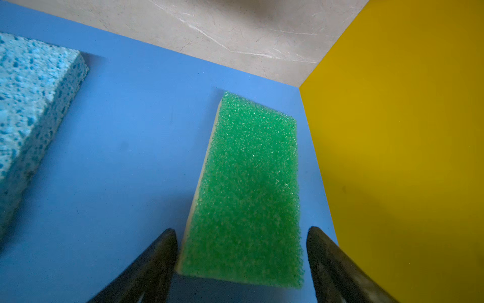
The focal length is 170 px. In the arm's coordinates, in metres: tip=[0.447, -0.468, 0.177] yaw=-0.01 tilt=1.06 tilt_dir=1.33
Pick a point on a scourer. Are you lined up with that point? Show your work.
Scourer: at (241, 245)
Going straight down, the gripper lands at: (236, 242)
Offset right in the image ≈ 0.003 m
Offset up in the image ≈ -0.002 m
Image right, in the arm's axes = (cos(yaw), sin(yaw)) = (cos(-0.01), sin(-0.01)) = (1.000, -0.010)
Image up, in the arm's axes = (-sin(yaw), cos(yaw)) = (0.010, 1.000)
Move = offset right × image right + offset up × image up = 0.003 × (1.000, -0.010) + (-0.002) × (0.010, 1.000) = (0.003, -0.002) m
Goal = tip + move = (0.447, -0.468) + (0.003, -0.002) = (0.450, -0.470) m
Distance to move = √(0.003² + (-0.002)²) = 0.004 m
Lined up (within 0.02 m)? 0.004 < 0.02, so yes
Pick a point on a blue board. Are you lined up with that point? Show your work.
Blue board: at (111, 190)
Going straight down, the gripper lands at: (236, 242)
Offset right in the image ≈ -0.072 m
Offset up in the image ≈ 0.025 m
Image right, in the arm's axes = (cos(yaw), sin(yaw)) = (cos(-0.01), sin(-0.01)) = (1.000, -0.010)
Image up, in the arm's axes = (-sin(yaw), cos(yaw)) = (0.010, 1.000)
Move = offset right × image right + offset up × image up = -0.072 × (1.000, -0.010) + 0.025 × (0.010, 1.000) = (-0.072, 0.026) m
Goal = tip + move = (0.447, -0.468) + (-0.072, 0.026) = (0.375, -0.442) m
Distance to move = √((-0.072)² + 0.026²) = 0.077 m
Lined up (within 0.02 m)? 0.077 ≥ 0.02, so no
